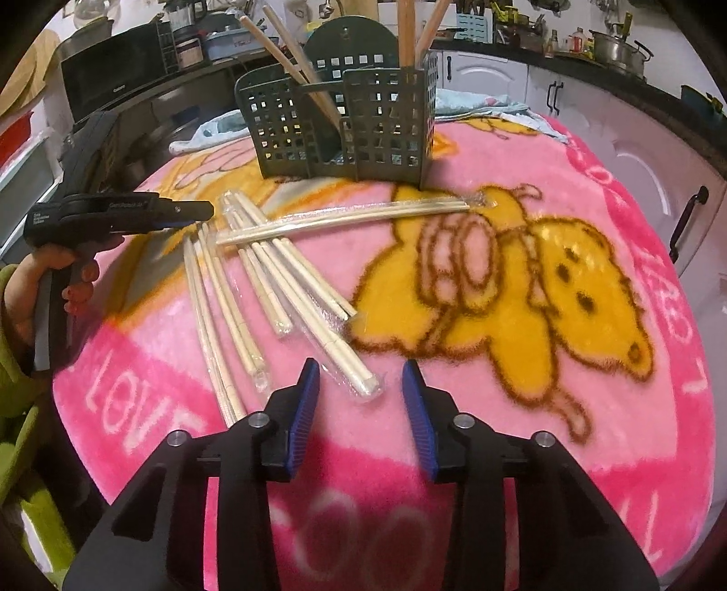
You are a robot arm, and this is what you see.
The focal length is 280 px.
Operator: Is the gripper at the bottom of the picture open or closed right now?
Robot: The gripper is open, with a clear gap between its two fingers.
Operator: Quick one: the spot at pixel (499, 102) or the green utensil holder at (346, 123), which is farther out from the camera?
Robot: The farther one is the spot at pixel (499, 102).
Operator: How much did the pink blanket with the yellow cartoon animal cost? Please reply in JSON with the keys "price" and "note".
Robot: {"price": null, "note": "The photo doesn't show what the blanket cost, so I can't tell."}
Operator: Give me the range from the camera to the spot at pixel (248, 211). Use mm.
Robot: The spot at pixel (248, 211) sits about 219 mm away.
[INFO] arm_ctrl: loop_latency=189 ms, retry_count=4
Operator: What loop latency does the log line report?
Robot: The log line reports a loop latency of 189 ms.
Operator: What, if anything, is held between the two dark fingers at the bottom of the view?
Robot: Nothing, they're empty
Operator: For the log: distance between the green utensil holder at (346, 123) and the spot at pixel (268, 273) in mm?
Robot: It's about 139 mm.
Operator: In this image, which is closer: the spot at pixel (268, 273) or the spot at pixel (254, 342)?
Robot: The spot at pixel (254, 342) is nearer the lens.
